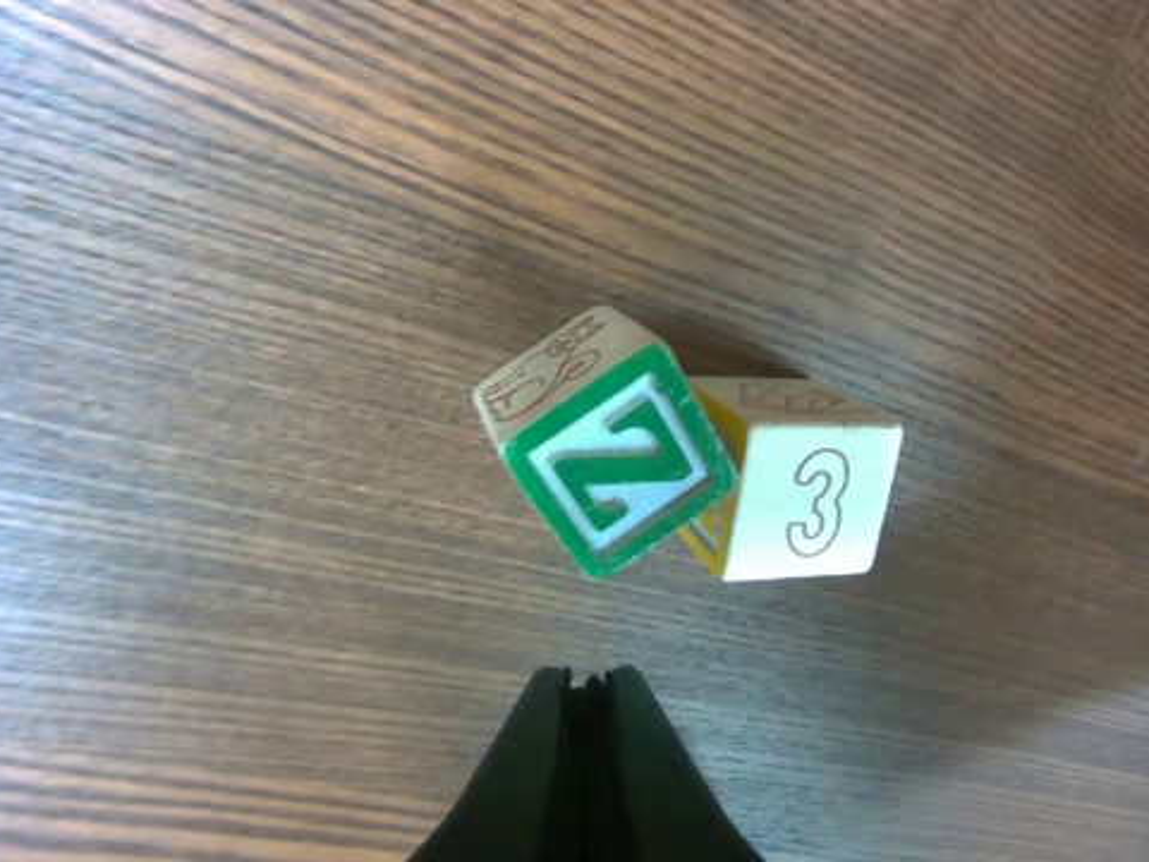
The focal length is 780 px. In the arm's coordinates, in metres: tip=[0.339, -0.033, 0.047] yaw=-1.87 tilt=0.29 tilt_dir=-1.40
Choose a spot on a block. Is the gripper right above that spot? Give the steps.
Block: at (602, 432)
Spot straight below the gripper: (510, 509)
Offset right in the image ~ 0.009 m
Offset up in the image ~ 0.025 m
Image right, in the arm's axes = (cos(yaw), sin(yaw)) = (cos(-1.87), sin(-1.87)) = (-0.295, -0.956)
Image up, in the arm's axes = (-sin(yaw), cos(yaw)) = (0.956, -0.295)
Move = offset right * image right + offset up * image up = 0.009 * (-0.295, -0.956) + 0.025 * (0.956, -0.295) = (0.021, -0.016) m
Goal = tip + move = (0.339, -0.033) + (0.021, -0.016) = (0.360, -0.049) m
Distance to move = sqrt(0.021**2 + (-0.016)**2) = 0.026 m
Lined up (within 0.02 m)? 0.026 >= 0.02, so no
